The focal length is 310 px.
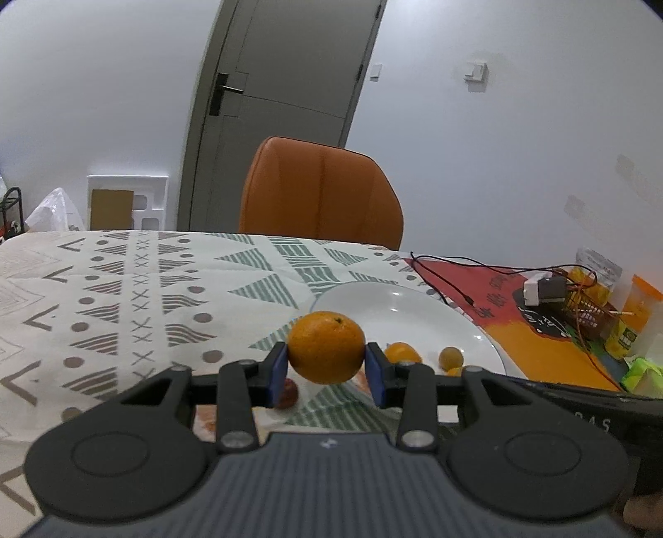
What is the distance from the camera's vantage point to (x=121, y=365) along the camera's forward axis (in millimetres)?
193

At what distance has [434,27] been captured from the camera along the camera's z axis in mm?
1004

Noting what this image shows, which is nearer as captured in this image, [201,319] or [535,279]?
[201,319]

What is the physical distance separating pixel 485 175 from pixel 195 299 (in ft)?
3.23

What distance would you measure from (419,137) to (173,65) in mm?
1232

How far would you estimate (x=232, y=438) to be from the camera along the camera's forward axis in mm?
59

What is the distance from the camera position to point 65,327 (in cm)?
19.8

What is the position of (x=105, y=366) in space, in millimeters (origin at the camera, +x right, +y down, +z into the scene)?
(-173, 70, 186)

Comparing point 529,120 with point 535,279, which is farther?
point 529,120

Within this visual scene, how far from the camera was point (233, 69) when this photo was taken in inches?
48.92

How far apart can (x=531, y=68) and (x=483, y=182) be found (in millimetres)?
467

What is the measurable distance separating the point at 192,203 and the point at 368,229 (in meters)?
1.10

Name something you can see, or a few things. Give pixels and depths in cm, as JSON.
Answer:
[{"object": "patterned cloth", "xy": [124, 290], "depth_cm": 27.6}]

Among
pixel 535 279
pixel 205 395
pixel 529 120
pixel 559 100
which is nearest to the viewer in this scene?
pixel 205 395

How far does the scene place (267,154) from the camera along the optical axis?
0.65 meters

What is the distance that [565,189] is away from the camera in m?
0.66

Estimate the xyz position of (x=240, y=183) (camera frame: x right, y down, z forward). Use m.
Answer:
(-0.477, -0.503, 1.580)

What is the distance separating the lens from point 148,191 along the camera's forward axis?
53.24 inches
